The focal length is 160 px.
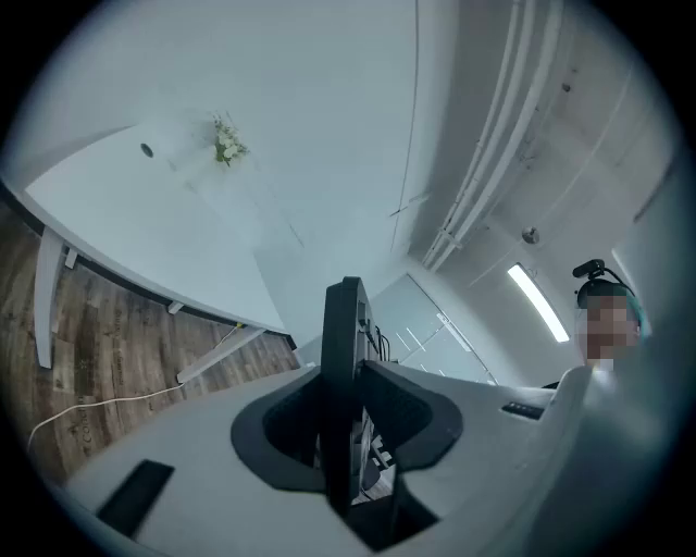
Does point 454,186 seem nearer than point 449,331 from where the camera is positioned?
Yes

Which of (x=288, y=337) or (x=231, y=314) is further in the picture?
(x=288, y=337)

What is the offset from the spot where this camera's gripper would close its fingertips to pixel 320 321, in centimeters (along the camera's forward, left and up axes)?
(293.0, 56.3, -75.1)

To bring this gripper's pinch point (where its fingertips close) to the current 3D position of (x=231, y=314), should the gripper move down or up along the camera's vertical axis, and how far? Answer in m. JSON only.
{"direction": "down", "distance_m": 0.061}

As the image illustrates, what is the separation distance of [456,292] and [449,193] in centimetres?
169.4

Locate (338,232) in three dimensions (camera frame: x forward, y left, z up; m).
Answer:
(1.473, 0.098, 0.435)

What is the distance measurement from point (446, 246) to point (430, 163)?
4.261 ft

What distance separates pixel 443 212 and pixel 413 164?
1.72 m

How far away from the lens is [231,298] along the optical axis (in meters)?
0.50

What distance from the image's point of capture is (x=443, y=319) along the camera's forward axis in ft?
8.38

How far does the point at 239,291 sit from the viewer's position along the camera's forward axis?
583 millimetres

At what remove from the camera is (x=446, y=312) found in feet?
8.38

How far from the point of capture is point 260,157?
647 millimetres

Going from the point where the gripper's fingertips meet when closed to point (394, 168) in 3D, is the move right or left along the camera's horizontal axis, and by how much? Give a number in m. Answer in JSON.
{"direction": "right", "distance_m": 0.376}

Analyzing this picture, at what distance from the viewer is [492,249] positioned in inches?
96.64

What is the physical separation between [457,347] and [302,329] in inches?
106.45

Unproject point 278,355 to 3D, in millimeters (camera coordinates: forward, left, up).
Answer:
(2098, 998, -1077)

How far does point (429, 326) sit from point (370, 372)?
9.512 ft

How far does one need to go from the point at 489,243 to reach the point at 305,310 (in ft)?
11.38

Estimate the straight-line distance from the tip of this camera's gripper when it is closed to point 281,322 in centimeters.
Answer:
78.2

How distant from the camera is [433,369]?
2.30m

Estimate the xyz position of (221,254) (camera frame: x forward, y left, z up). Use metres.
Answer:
(0.589, 0.544, 0.108)

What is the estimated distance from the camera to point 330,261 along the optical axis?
1751mm

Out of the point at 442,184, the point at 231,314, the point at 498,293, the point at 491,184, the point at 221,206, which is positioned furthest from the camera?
the point at 498,293

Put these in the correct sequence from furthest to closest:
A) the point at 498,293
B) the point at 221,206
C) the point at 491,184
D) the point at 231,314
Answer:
1. the point at 498,293
2. the point at 491,184
3. the point at 221,206
4. the point at 231,314

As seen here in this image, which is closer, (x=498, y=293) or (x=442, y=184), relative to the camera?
(x=442, y=184)

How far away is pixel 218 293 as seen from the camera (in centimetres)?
43.9
